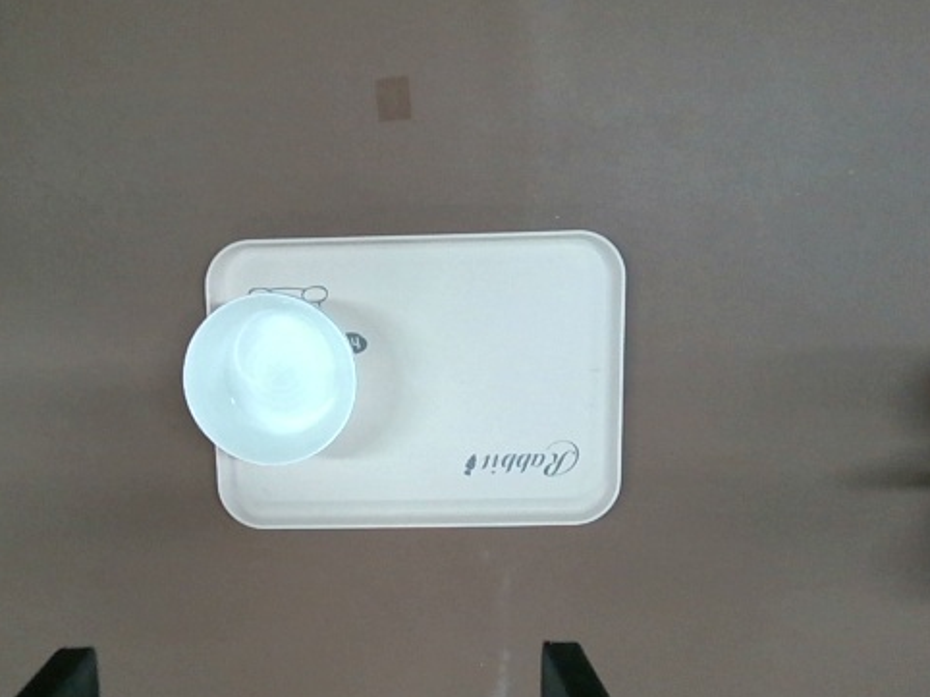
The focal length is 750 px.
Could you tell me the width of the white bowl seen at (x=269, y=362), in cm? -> Close to 11.8 cm.
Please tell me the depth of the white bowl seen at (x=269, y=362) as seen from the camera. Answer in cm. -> Roughly 54.8 cm.
